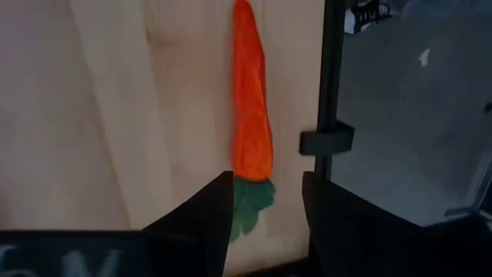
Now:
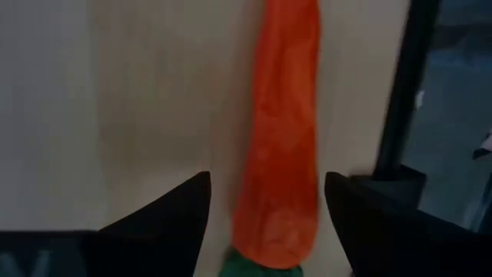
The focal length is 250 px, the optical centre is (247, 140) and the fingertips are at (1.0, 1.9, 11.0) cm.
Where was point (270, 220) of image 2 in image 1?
[246, 154]
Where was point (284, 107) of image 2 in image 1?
[248, 97]
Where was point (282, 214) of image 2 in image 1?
[251, 150]
